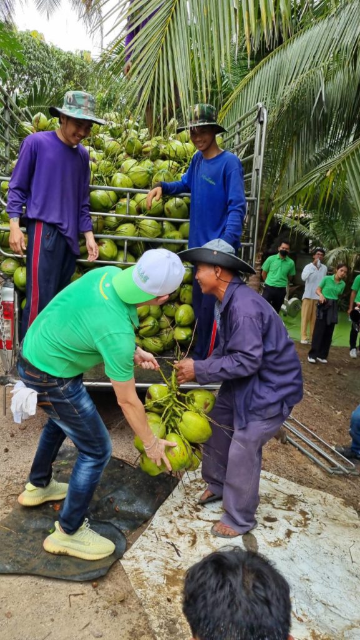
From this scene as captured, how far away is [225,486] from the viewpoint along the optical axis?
3.18 metres

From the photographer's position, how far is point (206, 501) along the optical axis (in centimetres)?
342

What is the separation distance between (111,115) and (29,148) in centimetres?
182

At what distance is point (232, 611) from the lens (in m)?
1.17

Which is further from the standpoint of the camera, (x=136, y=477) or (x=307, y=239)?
(x=307, y=239)

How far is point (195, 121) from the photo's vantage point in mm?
3760

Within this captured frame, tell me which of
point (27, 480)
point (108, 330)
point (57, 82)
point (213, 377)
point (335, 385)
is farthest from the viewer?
point (57, 82)

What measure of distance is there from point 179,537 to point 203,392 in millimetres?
902

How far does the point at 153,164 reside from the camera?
464cm

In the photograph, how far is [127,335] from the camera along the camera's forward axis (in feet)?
7.66

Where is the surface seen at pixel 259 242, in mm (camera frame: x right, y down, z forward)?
(2064, -2007, 12750)

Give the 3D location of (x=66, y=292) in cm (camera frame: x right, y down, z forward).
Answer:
(-59, -14, 255)

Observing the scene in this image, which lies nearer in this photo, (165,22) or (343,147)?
(165,22)

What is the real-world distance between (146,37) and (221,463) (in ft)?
9.59

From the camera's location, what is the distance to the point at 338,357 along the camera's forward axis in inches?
365

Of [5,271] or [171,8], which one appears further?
[5,271]

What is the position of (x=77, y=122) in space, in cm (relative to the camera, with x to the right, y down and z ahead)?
(-73, -142, 354)

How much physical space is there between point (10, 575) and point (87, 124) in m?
2.94

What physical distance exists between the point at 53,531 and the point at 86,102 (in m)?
2.87

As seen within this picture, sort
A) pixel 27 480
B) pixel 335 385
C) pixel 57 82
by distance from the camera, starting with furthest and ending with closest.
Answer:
pixel 57 82, pixel 335 385, pixel 27 480

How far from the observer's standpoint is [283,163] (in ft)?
22.5

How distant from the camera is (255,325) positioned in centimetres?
296

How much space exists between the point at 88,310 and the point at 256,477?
1569 mm
